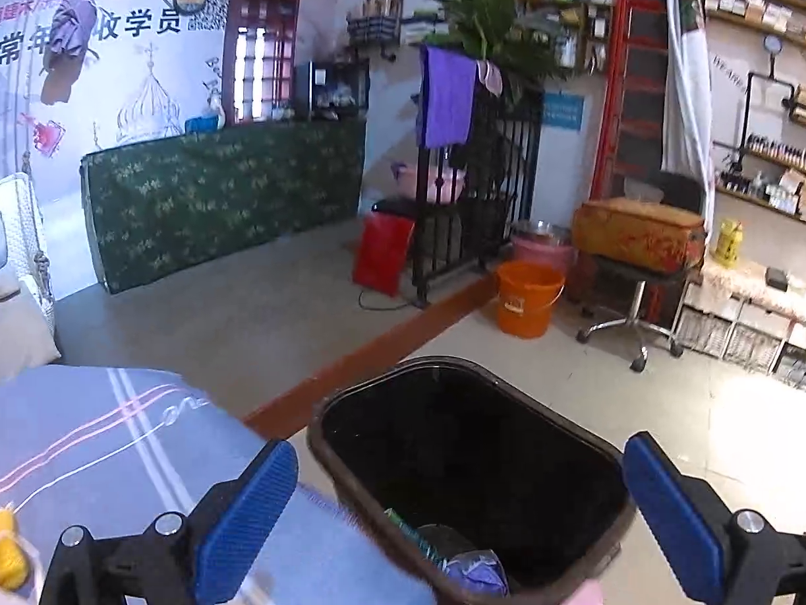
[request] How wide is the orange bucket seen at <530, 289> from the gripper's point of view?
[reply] 23.3 cm
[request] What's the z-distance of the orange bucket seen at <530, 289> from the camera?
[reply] 163.5 cm
